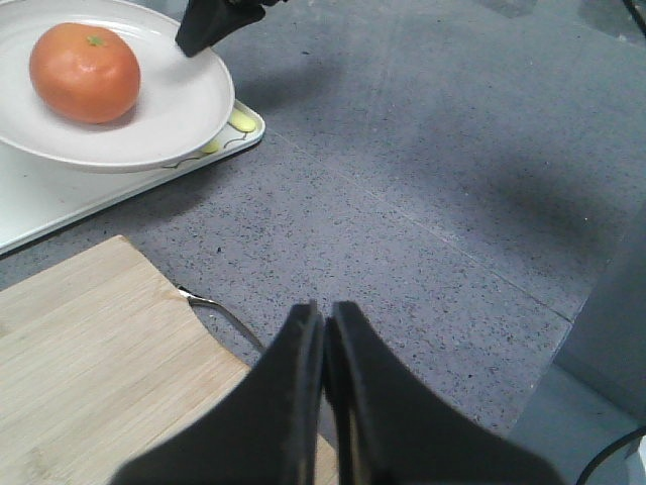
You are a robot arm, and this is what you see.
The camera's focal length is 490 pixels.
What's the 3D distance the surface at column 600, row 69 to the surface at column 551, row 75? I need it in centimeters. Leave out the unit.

10.2

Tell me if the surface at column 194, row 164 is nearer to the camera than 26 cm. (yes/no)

no

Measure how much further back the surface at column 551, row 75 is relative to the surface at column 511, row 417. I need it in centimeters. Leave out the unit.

40.0

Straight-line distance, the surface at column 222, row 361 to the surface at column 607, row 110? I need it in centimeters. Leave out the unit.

61.5

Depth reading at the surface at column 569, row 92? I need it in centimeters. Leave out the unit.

69.4

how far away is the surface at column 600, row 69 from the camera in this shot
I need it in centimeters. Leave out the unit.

76.7

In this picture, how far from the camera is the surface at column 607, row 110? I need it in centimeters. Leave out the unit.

66.8

